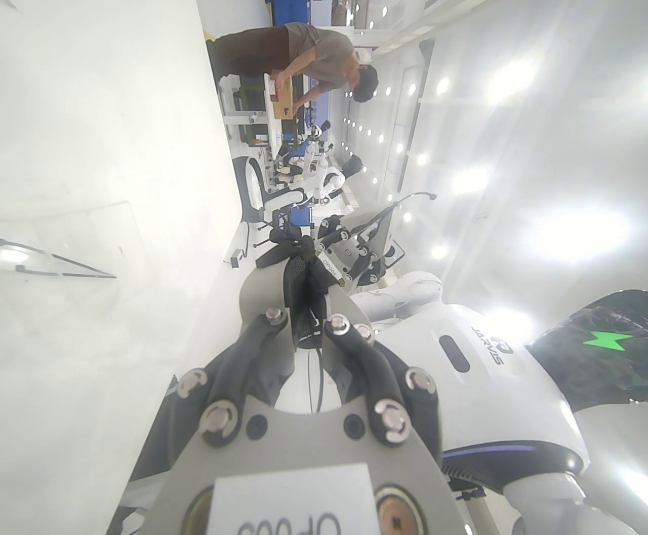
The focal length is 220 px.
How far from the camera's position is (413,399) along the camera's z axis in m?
0.07

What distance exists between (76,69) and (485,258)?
5.24m

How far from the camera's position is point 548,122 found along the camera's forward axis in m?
3.26

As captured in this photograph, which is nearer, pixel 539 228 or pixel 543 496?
pixel 543 496

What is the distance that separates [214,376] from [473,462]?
46.3cm

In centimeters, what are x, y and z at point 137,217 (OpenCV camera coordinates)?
(-23.2, -6.5, 30.2)

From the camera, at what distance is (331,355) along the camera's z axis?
92 millimetres

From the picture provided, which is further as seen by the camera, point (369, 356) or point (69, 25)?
point (69, 25)

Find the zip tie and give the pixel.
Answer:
(399, 203)

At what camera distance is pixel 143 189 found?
31.5 cm

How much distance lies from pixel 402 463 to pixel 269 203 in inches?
114.82

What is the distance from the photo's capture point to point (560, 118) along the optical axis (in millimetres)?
3139

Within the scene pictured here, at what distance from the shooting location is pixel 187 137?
439 mm

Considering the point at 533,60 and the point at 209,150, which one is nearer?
the point at 209,150

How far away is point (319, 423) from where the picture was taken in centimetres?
6.2

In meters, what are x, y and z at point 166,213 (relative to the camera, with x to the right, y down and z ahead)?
(-0.234, -0.084, 0.363)

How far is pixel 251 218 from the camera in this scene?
2.63 m

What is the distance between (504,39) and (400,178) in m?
2.71
